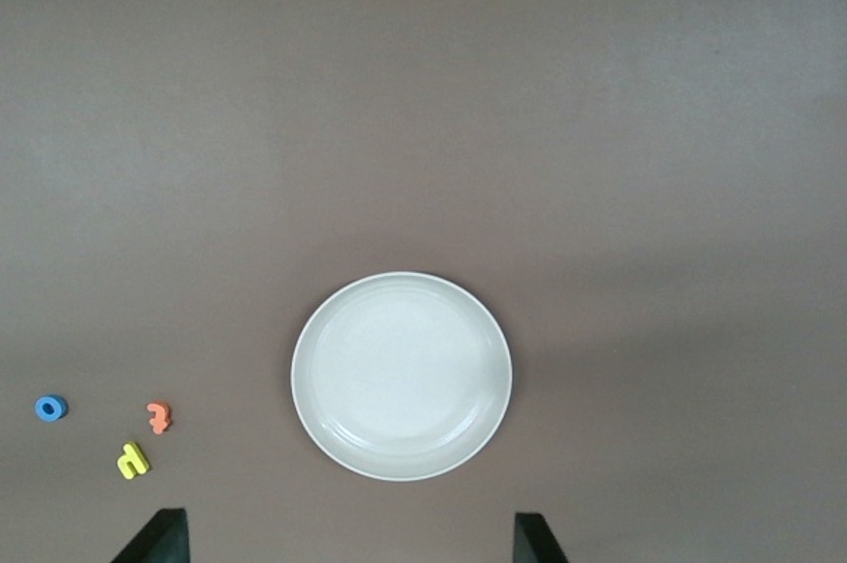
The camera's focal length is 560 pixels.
if the hand moves 45 cm straight ahead, does it still fall short of the beige plate seen at x=401, y=376
Answer: No
Say whether the arm needs to shift left or right to align with the beige plate seen at x=401, y=376.
Answer: Right
